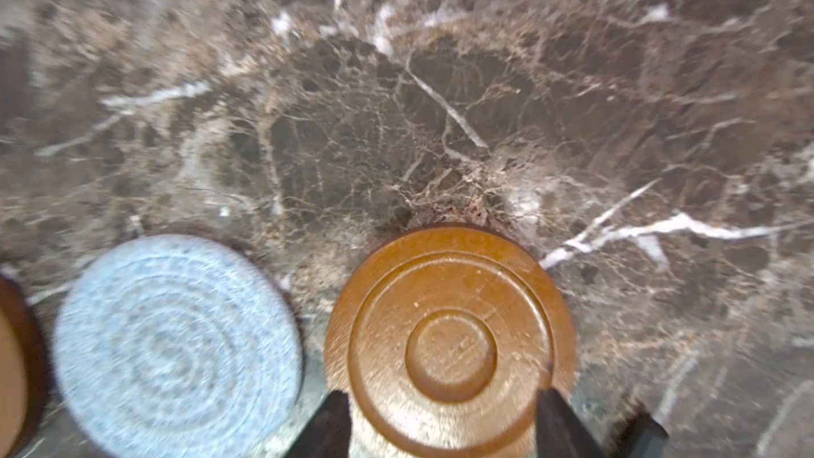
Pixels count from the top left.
### How far forward along the gripper's axis does the end wooden coaster at column 448, row 341 sit relative to the gripper's fingertips? Reply in plain English.
The approach depth from the fingertips to the end wooden coaster at column 448, row 341 is about 63 millimetres.

### how far left or right do the fingers have to go to be in line with the end wooden coaster at column 448, row 341
Reply in plain English.
The lateral offset of the end wooden coaster at column 448, row 341 from the gripper fingertips is 3 millimetres to the right.

